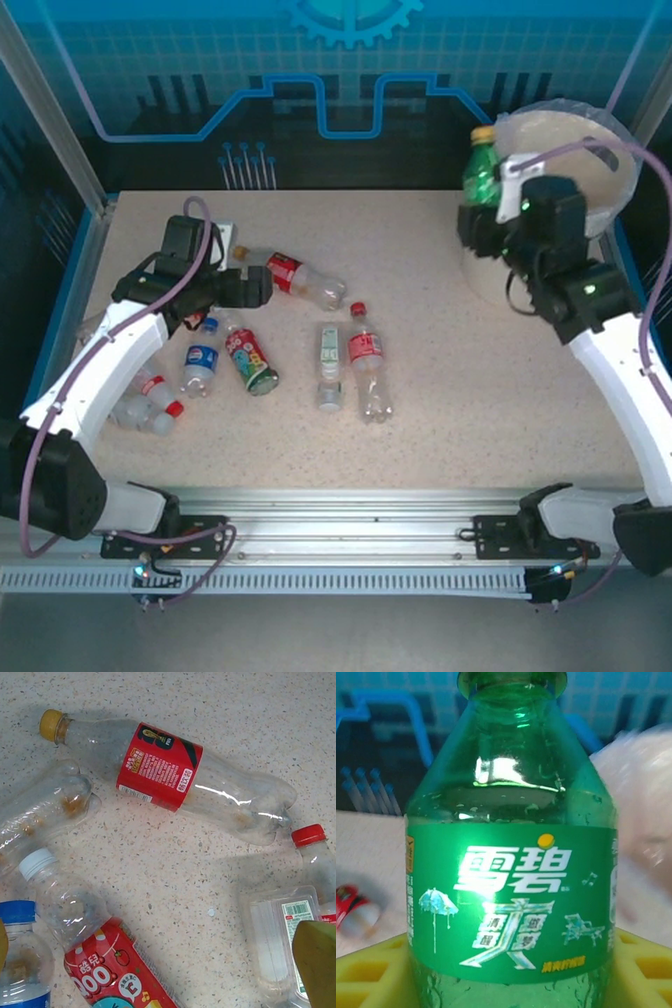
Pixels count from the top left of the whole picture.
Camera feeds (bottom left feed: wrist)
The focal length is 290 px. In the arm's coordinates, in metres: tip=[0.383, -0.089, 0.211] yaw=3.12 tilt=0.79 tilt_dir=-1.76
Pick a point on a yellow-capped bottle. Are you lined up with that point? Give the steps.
Yellow-capped bottle: at (167, 778)
Going straight down, the gripper lands at: (118, 925)
Error right in the picture ~ 0.038 m
Error up in the picture ~ 0.126 m
Picture right, in the arm's axes = (cos(yaw), sin(yaw)) = (cos(3.12), sin(3.12)) = (-1.000, 0.022)
Picture up, in the arm's axes = (-sin(yaw), cos(yaw)) = (-0.022, -1.000)
Move = error right * picture right + error up * picture up = 0.038 * (-1.000, 0.022) + 0.126 * (-0.022, -1.000) = (-0.041, -0.125) m
Goal = tip + move = (0.383, -0.089) + (-0.041, -0.125) = (0.342, -0.214) m
Distance to move = sqrt((-0.041)**2 + (-0.125)**2) = 0.132 m
Lined up (within 0.02 m)? 0.132 >= 0.02, so no
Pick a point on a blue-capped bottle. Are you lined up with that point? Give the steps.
Blue-capped bottle: at (19, 956)
Going straight down, the gripper lands at: (118, 925)
Error right in the picture ~ -0.076 m
Error up in the picture ~ -0.023 m
Picture right, in the arm's axes = (cos(yaw), sin(yaw)) = (cos(3.12), sin(3.12)) = (-1.000, 0.022)
Picture up, in the arm's axes = (-sin(yaw), cos(yaw)) = (-0.022, -1.000)
Move = error right * picture right + error up * picture up = -0.076 * (-1.000, 0.022) + (-0.023) * (-0.022, -1.000) = (0.077, 0.021) m
Goal = tip + move = (0.383, -0.089) + (0.077, 0.021) = (0.460, -0.068) m
Distance to move = sqrt(0.077**2 + 0.021**2) = 0.080 m
Lined up (within 0.02 m)? 0.080 >= 0.02, so no
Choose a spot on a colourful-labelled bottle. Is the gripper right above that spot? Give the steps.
Colourful-labelled bottle: at (104, 963)
Going straight down, the gripper lands at: (118, 925)
Error right in the picture ~ -0.010 m
Error up in the picture ~ -0.026 m
Picture right, in the arm's axes = (cos(yaw), sin(yaw)) = (cos(3.12), sin(3.12)) = (-1.000, 0.022)
Picture up, in the arm's axes = (-sin(yaw), cos(yaw)) = (-0.022, -1.000)
Move = error right * picture right + error up * picture up = -0.010 * (-1.000, 0.022) + (-0.026) * (-0.022, -1.000) = (0.011, 0.026) m
Goal = tip + move = (0.383, -0.089) + (0.011, 0.026) = (0.394, -0.063) m
Distance to move = sqrt(0.011**2 + 0.026**2) = 0.028 m
Lined up (within 0.02 m)? 0.028 >= 0.02, so no
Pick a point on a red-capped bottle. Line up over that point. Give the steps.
Red-capped bottle: at (334, 889)
Going straight down, the gripper lands at: (118, 925)
Error right in the picture ~ 0.200 m
Error up in the picture ~ 0.032 m
Picture right, in the arm's axes = (cos(yaw), sin(yaw)) = (cos(3.12), sin(3.12)) = (-1.000, 0.022)
Picture up, in the arm's axes = (-sin(yaw), cos(yaw)) = (-0.022, -1.000)
Move = error right * picture right + error up * picture up = 0.200 * (-1.000, 0.022) + 0.032 * (-0.022, -1.000) = (-0.201, -0.028) m
Goal = tip + move = (0.383, -0.089) + (-0.201, -0.028) = (0.182, -0.117) m
Distance to move = sqrt((-0.201)**2 + (-0.028)**2) = 0.203 m
Already lined up (within 0.02 m)? 0.203 >= 0.02, so no
